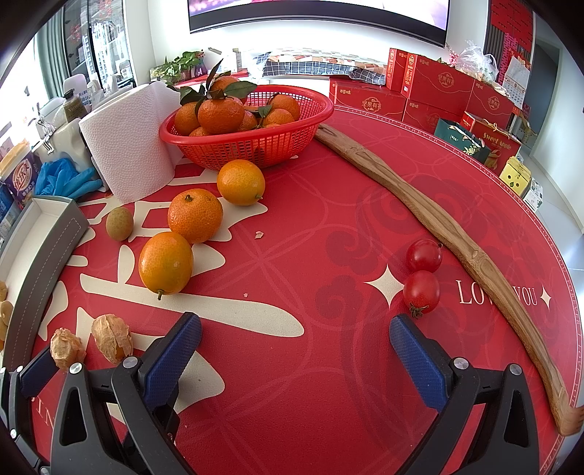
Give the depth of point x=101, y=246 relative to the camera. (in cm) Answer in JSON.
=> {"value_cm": 14.5}
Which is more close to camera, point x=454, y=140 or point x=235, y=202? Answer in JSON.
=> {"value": "point x=235, y=202"}
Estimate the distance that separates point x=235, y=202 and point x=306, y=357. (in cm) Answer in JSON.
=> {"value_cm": 11.2}
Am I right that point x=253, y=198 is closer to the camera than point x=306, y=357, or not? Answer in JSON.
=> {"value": false}
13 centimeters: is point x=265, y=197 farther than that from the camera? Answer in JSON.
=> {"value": true}
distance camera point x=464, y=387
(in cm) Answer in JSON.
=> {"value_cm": 4.8}
